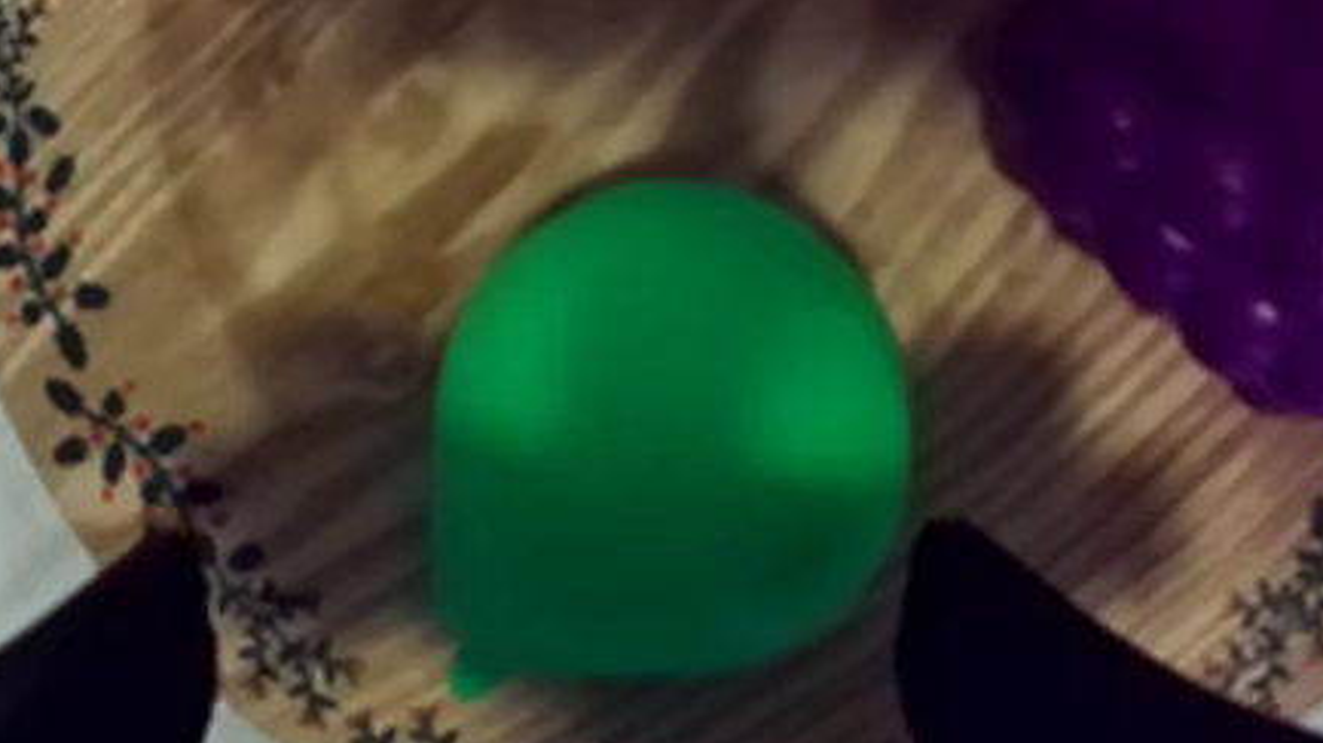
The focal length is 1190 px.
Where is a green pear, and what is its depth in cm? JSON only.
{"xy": [667, 429], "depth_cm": 13.4}
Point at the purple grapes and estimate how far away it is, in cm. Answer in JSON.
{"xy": [1284, 154], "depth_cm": 12.6}
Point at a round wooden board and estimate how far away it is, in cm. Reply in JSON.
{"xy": [32, 123], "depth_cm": 19.4}
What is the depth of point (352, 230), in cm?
19.3
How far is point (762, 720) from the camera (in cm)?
18.4
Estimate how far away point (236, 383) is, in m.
0.195
